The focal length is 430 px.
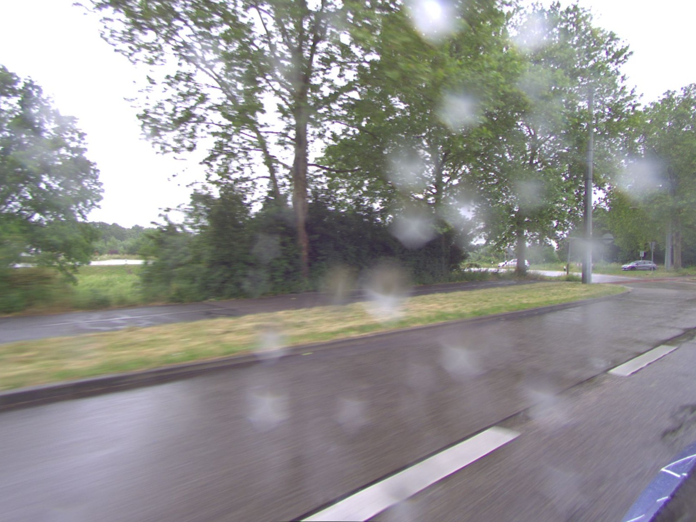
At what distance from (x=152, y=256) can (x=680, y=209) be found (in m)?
47.6

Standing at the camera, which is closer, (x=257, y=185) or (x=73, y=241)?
(x=257, y=185)

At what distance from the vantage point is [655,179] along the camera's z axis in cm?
4434

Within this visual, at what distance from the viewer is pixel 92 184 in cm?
4053

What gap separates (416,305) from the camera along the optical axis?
12.6m

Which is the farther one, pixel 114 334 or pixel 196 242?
pixel 196 242

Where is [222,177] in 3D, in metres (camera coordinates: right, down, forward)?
(-5.16, -3.32, 17.48)

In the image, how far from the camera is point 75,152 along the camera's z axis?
40.4 meters

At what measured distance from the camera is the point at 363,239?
2121 centimetres

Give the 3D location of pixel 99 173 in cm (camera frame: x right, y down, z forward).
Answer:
(-2446, -826, 4141)

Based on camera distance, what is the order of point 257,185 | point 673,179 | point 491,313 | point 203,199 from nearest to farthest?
point 491,313, point 203,199, point 257,185, point 673,179

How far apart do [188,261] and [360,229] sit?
7.81 meters

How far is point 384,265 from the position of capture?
66.9ft

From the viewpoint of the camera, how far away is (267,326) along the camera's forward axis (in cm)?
845

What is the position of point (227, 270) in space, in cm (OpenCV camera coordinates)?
(-409, 32, 1443)

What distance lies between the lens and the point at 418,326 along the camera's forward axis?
348 inches

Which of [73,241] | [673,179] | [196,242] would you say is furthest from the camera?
[673,179]

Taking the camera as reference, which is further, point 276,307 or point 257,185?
point 257,185

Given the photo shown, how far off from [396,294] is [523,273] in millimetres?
20012

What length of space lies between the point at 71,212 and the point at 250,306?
127ft

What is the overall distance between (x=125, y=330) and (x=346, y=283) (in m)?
11.1

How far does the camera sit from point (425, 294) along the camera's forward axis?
54.2 ft

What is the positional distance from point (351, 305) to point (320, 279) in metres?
4.44
